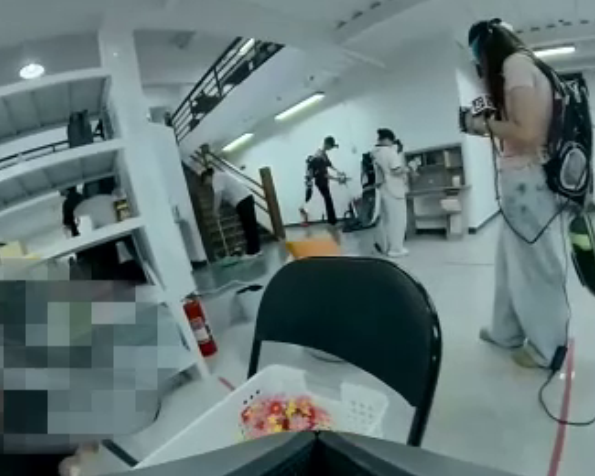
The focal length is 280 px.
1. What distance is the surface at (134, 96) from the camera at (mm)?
Estimated at 1690 millimetres.
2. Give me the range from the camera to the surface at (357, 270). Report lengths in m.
Looks like 0.455 metres.
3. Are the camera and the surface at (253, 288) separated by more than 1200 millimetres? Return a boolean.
true
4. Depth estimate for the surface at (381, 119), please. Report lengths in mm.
About 4199 millimetres.
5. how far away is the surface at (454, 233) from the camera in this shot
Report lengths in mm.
It's roughly 3501 millimetres from the lens.
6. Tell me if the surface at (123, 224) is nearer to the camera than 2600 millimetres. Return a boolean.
true
